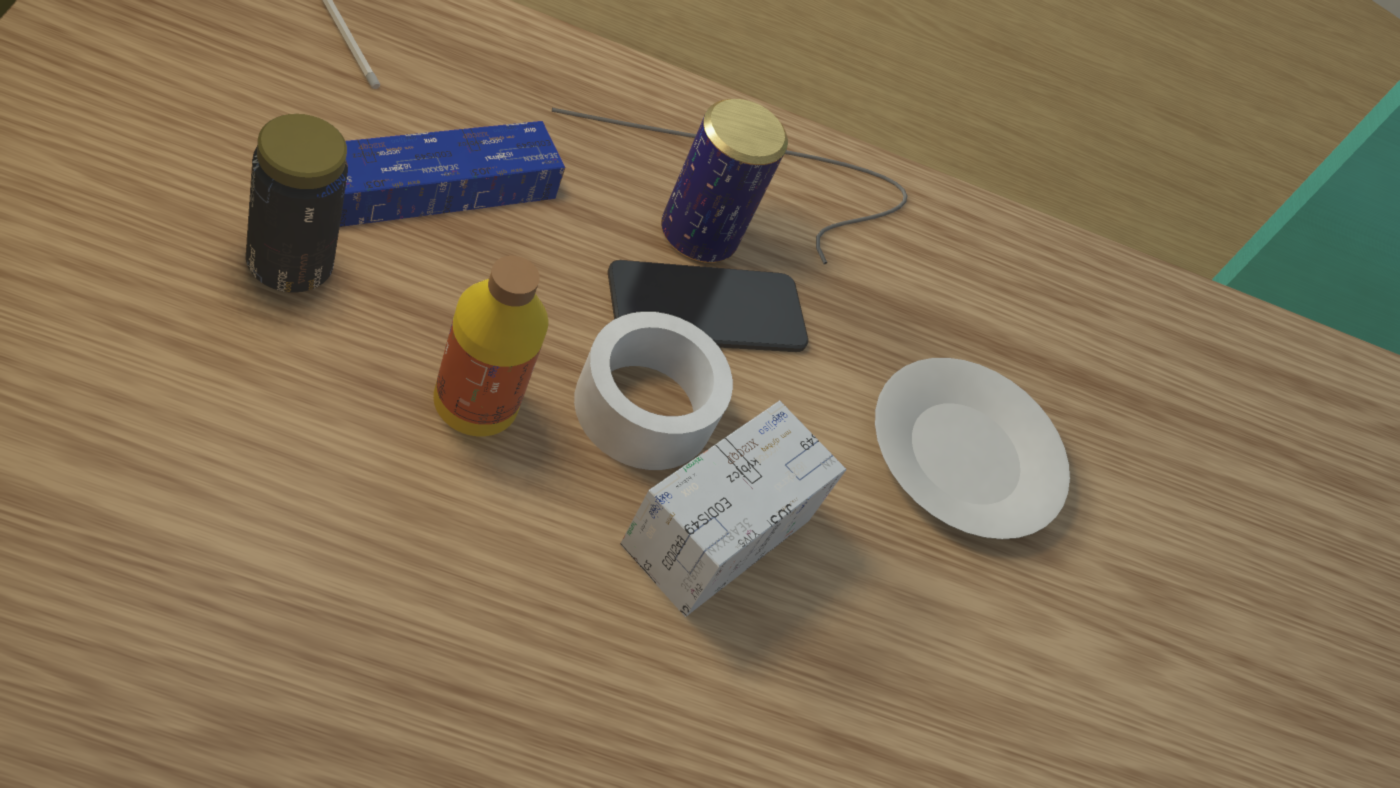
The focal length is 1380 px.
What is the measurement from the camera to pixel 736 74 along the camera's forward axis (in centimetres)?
268.1

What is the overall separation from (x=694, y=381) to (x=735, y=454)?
11.1 cm

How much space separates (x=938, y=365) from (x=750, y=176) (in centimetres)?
21.8

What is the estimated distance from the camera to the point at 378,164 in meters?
1.008

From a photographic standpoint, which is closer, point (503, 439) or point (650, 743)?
point (650, 743)

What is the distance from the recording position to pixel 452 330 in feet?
2.916

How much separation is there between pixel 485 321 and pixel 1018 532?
0.428 metres

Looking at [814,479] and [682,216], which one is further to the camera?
[682,216]

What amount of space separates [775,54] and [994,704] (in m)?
2.010

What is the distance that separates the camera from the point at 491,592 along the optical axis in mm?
883

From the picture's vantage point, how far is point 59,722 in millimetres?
760

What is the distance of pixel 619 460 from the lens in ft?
3.179

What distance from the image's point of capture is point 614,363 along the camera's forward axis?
1004mm

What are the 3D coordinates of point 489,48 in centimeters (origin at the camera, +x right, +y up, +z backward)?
(-17.7, 29.1, -116.7)

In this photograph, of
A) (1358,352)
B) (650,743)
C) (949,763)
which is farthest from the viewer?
(1358,352)

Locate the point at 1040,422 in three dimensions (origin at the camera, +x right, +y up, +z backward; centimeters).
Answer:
(26.9, -2.3, -109.5)

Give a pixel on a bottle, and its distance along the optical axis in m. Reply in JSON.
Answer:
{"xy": [491, 349], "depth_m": 0.869}

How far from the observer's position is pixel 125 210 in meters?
0.964

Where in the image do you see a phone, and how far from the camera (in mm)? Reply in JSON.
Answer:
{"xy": [715, 302], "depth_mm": 1071}
